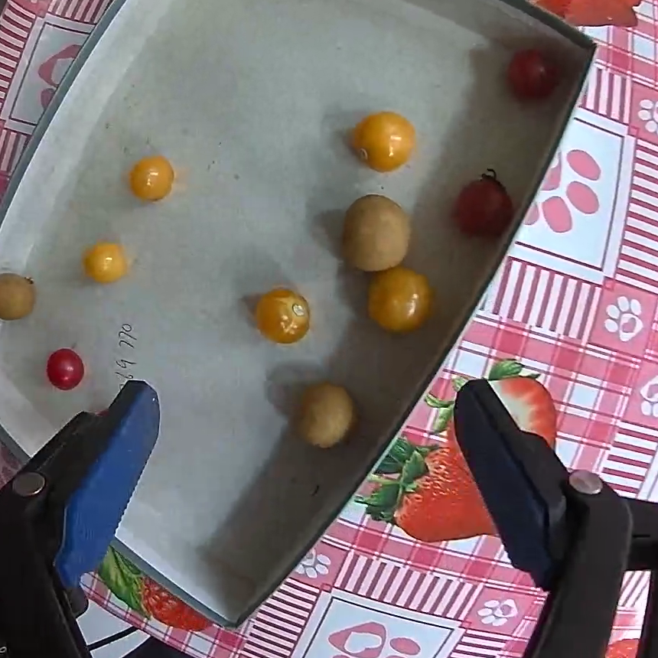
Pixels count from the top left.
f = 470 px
(1) Jaw opening for the yellow cherry tomato at (280, 314)? [m] Format: JSON
Solution: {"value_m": 0.022}
(2) How much jaw opening does the brown round fruit at (374, 224) require? [m] Format: JSON
Solution: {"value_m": 0.025}
